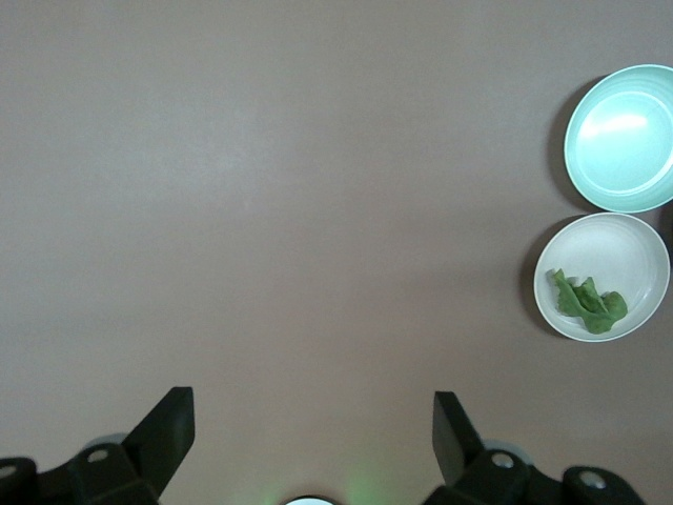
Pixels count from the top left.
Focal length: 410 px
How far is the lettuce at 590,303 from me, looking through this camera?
The depth is 59.7 centimetres.

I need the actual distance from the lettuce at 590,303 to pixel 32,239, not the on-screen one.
Estimated: 85.0 centimetres.

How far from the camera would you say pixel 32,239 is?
Approximately 62.3 centimetres.

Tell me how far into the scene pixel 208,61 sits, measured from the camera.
Somewhere near 57.0 centimetres.

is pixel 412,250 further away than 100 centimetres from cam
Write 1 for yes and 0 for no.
0

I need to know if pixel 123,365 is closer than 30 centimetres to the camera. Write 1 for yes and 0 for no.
0

